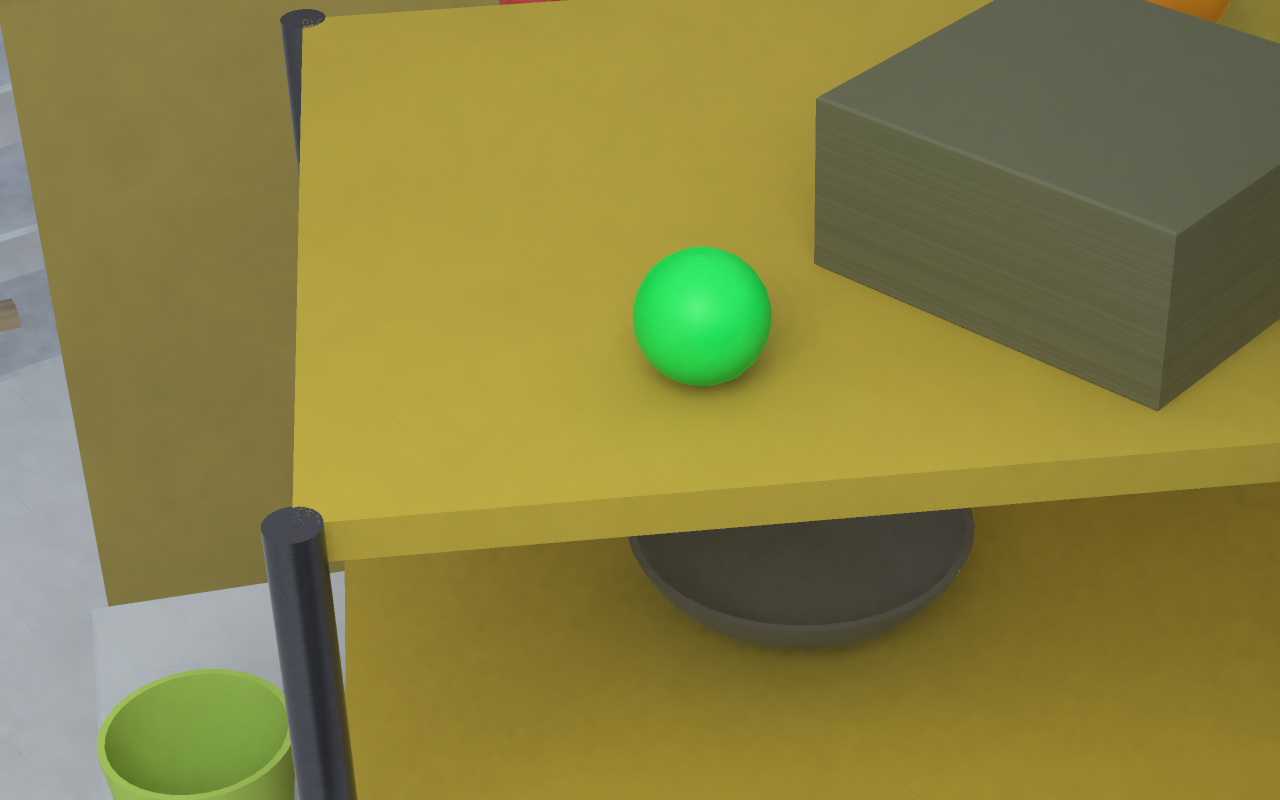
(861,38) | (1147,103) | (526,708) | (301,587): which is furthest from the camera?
(861,38)

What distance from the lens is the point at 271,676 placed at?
114.4cm

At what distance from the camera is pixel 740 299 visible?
70.6cm

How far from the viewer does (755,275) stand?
71.6 cm

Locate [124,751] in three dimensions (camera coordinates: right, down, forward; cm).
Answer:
(-20.2, 13.7, 98.9)

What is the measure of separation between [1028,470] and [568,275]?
16.7cm

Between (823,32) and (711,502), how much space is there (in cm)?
28.6

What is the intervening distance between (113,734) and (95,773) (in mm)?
1098

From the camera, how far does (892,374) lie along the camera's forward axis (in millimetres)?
731

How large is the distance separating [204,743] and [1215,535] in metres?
0.406

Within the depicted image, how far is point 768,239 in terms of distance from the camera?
0.797 m

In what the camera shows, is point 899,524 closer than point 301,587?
No

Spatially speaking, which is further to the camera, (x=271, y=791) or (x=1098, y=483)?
(x=271, y=791)

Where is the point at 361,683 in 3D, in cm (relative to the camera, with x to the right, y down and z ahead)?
(-9.6, 9.8, 87.0)

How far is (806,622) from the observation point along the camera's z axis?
885mm

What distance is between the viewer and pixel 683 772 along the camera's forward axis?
82.8 centimetres

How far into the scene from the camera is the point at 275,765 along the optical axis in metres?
0.956

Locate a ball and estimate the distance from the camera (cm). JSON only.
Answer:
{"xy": [702, 316], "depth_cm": 70.3}
